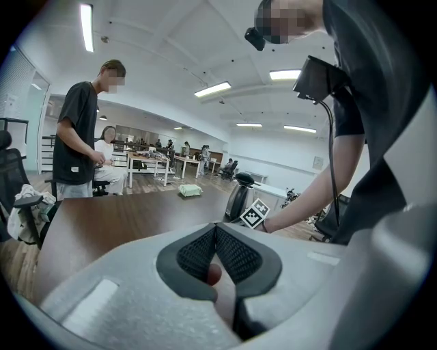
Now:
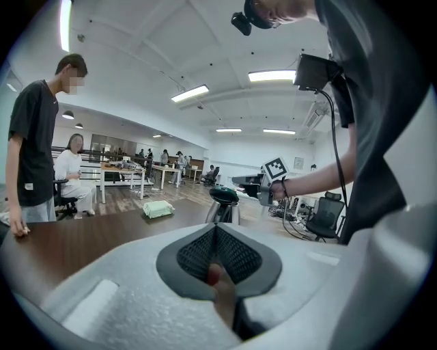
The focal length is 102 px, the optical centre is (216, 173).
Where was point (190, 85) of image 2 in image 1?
[213, 80]
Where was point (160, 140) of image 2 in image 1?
[181, 132]
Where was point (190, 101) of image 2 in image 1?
[212, 96]
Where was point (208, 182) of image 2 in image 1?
[226, 174]
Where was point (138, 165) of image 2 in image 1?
[163, 155]
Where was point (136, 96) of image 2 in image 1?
[160, 91]
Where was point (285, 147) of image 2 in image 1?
[306, 145]
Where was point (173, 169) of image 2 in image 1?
[193, 160]
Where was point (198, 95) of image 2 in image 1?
[220, 91]
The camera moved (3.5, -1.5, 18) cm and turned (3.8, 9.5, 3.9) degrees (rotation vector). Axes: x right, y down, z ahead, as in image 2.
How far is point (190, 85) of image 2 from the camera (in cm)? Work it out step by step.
In image 1: (213, 80)
Lens distortion: too large to triangulate
Estimated depth: about 269.1 cm
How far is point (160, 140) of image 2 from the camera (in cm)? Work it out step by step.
In image 1: (181, 132)
Lens distortion: too large to triangulate
Estimated depth: about 576.2 cm
